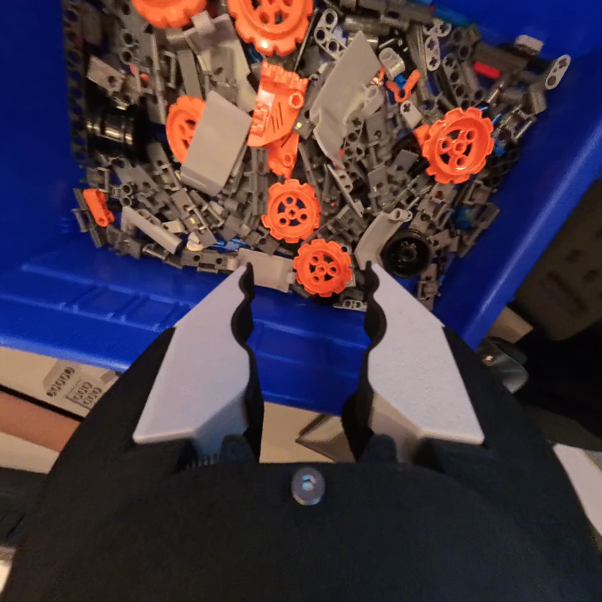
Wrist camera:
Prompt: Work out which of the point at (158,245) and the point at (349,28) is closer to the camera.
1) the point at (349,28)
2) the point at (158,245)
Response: 1) the point at (349,28)

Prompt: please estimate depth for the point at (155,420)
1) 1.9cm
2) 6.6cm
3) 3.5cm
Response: 2) 6.6cm

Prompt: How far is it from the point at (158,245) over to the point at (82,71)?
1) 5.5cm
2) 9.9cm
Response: 2) 9.9cm

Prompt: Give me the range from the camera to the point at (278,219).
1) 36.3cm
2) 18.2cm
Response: 2) 18.2cm

